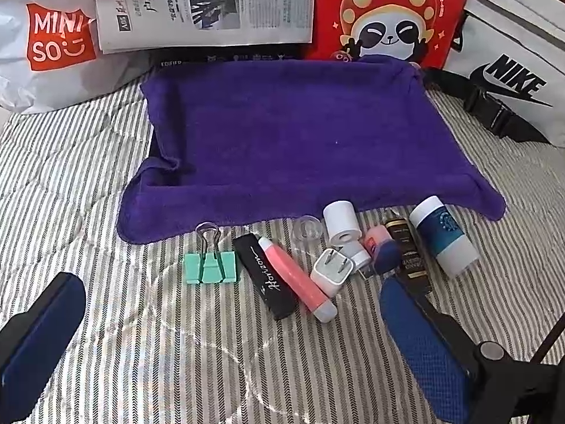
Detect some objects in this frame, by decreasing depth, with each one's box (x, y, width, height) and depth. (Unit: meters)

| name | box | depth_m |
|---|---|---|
| purple towel | [118, 57, 387, 186] | 0.383 |
| white tape roll | [323, 200, 39, 47] | 0.287 |
| teal binder clip | [183, 222, 54, 62] | 0.283 |
| white and blue bottle | [409, 196, 70, 82] | 0.267 |
| pink tube | [258, 238, 80, 84] | 0.255 |

